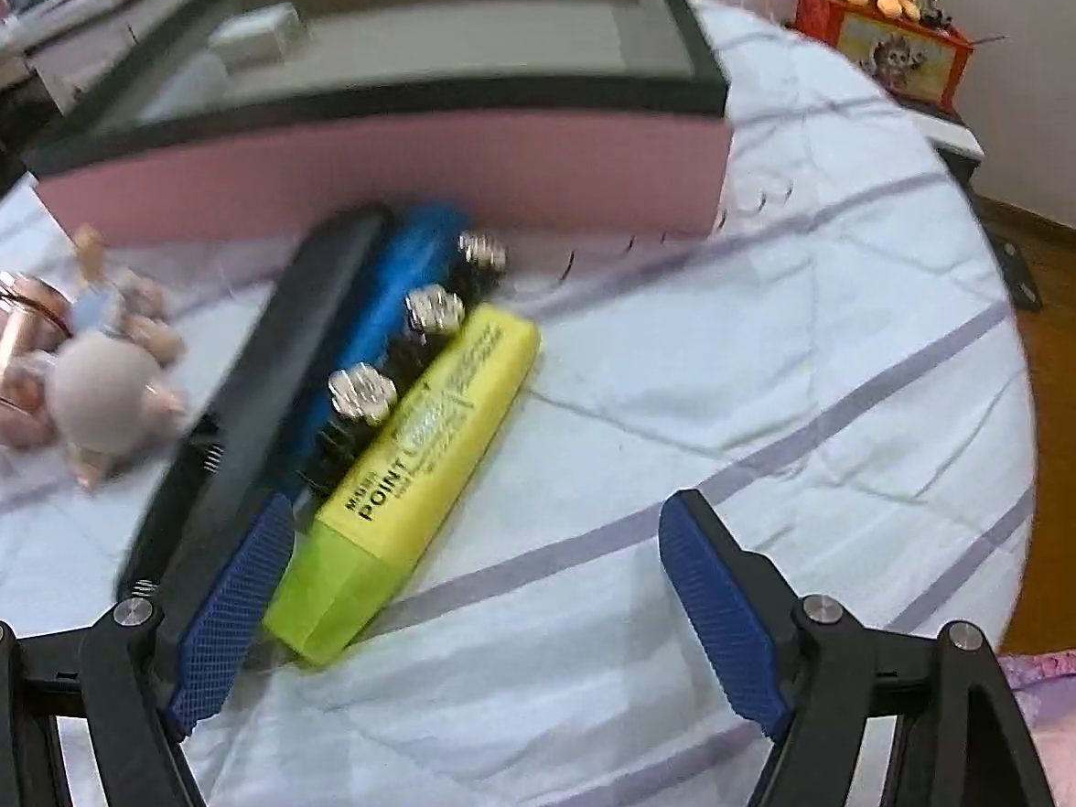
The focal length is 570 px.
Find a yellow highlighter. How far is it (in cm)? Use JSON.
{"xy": [393, 498], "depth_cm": 12.5}
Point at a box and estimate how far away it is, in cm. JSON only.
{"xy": [912, 59], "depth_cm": 68.2}
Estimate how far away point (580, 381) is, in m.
0.150
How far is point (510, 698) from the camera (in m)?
0.105
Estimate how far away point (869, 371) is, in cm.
13.8
